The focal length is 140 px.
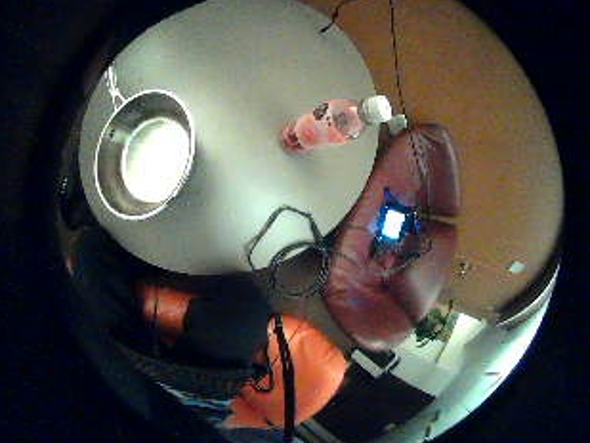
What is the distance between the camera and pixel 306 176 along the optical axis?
0.334m

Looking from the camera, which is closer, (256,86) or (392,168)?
(256,86)

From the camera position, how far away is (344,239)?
1.402 ft

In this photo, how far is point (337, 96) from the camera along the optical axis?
0.323m

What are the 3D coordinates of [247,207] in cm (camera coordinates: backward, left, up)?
(-28.6, 9.7, 2.8)

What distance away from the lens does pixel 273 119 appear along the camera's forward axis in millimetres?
273

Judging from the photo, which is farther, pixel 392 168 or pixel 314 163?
pixel 392 168

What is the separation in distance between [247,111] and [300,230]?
0.298m

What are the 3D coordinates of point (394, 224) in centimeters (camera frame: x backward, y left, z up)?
(-46.5, -36.8, -1.5)

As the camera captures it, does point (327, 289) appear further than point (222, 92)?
Yes

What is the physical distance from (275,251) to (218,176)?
8.00 inches

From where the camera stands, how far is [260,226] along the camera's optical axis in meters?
0.305

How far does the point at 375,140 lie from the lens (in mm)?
426

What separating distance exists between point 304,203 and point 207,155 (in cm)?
23.6

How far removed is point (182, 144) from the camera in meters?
0.185

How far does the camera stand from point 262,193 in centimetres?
29.5

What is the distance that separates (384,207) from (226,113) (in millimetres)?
546

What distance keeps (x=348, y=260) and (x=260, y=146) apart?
395mm

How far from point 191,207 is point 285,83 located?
36.2cm

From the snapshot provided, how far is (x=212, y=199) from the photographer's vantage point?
0.837ft

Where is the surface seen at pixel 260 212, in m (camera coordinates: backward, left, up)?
(-0.300, 0.073, 0.018)
